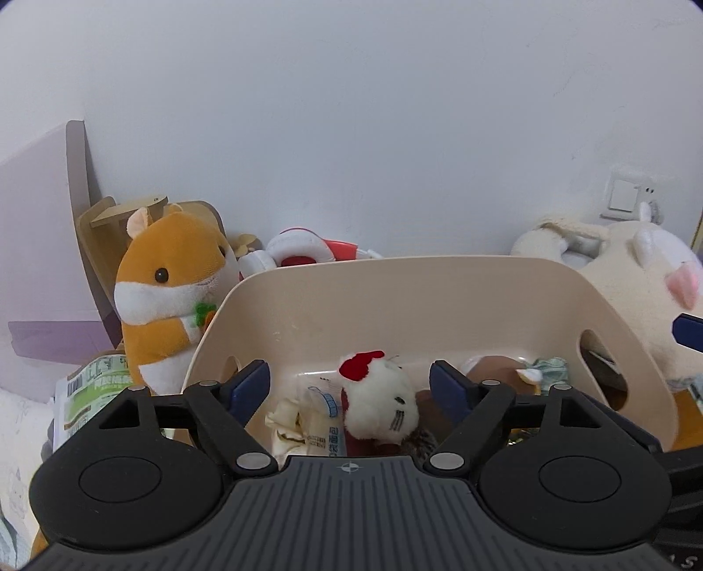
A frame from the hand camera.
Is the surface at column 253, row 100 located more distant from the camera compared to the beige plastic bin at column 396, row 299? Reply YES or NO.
YES.
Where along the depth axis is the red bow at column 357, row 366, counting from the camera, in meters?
0.225 meters.
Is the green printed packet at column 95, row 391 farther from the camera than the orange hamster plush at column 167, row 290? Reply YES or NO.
YES.
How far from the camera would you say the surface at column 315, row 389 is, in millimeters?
252 millimeters.
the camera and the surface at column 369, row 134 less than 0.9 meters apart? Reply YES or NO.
YES.
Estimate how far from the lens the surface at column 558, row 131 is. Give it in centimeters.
35.1 centimeters.
